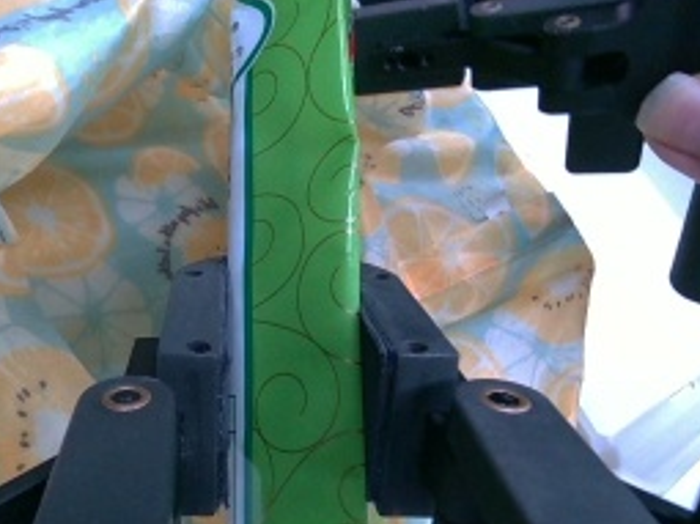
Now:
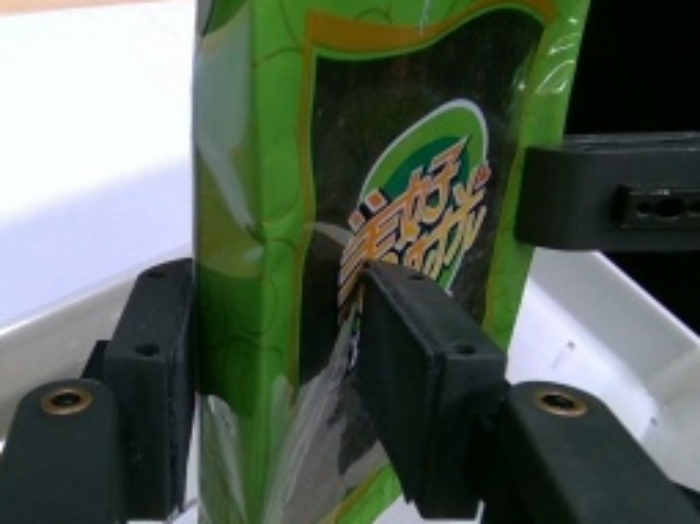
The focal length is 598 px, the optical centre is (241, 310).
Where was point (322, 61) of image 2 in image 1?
out of view
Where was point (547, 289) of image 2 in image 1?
hidden
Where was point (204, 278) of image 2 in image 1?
on the gripper
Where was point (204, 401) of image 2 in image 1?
on the gripper
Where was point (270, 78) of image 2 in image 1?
out of view
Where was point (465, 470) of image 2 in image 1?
on the gripper
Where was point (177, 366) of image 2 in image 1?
on the gripper
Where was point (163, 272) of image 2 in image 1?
on the gripper
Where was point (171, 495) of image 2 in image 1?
on the gripper
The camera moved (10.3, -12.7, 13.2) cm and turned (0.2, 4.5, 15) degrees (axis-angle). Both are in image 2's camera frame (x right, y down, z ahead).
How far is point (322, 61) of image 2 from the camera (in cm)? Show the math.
Match in image 1: out of view, so can't triangulate
Depth by eye ~ 7.6 cm
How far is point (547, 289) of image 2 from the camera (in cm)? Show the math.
Match in image 1: hidden, so can't triangulate
Depth by eye ~ 33.9 cm
